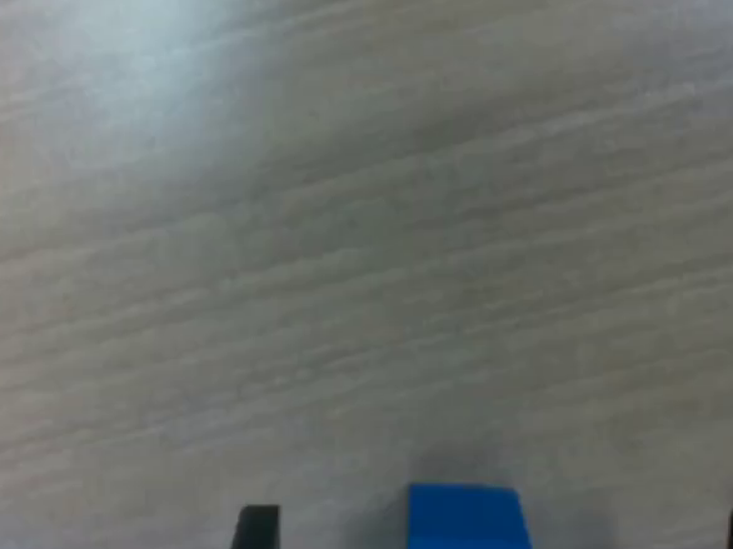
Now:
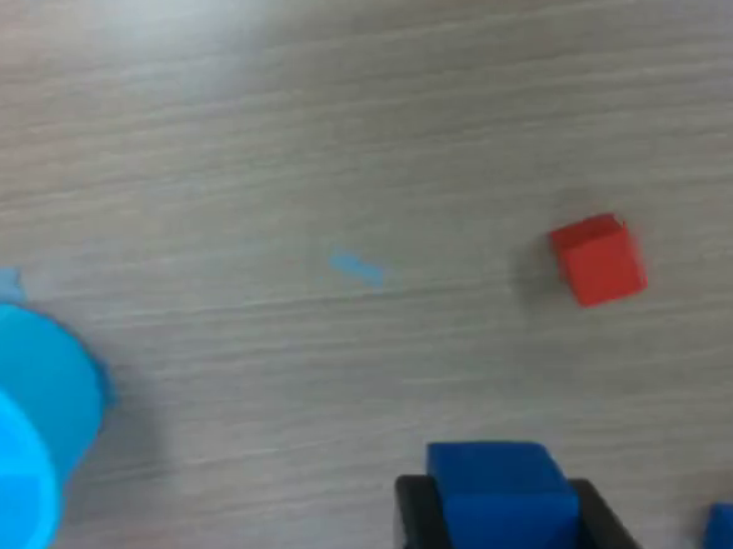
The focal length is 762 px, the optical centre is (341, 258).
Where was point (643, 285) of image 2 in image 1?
out of view
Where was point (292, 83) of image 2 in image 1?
[314, 246]
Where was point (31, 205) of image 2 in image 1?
out of view
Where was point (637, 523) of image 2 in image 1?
out of view
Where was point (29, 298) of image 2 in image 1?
out of view
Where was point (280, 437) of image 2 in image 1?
out of view
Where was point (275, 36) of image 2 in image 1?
[280, 176]
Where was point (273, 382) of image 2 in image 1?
out of view
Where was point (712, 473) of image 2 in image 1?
out of view
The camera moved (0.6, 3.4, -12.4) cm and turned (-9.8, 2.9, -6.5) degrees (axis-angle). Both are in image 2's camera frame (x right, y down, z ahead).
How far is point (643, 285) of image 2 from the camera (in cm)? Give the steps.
Same point in image 1: out of view, so can't triangulate
Depth: about 28.6 cm
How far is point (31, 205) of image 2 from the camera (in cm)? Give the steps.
Same point in image 1: out of view, so can't triangulate
Depth: about 31.7 cm
